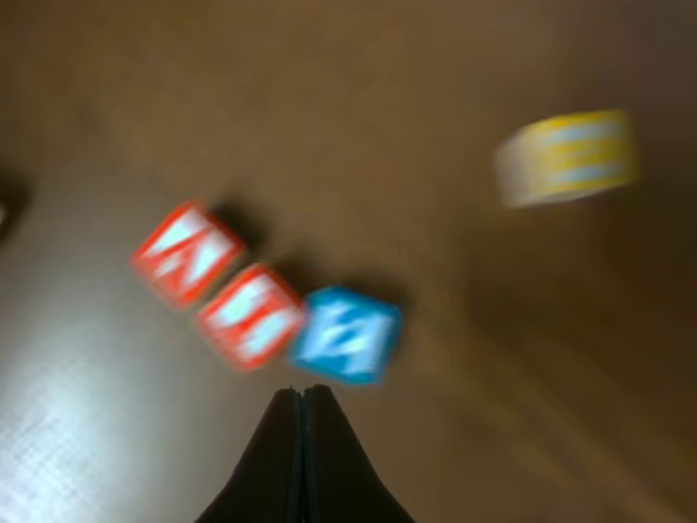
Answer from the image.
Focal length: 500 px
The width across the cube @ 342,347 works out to 3.2 cm.
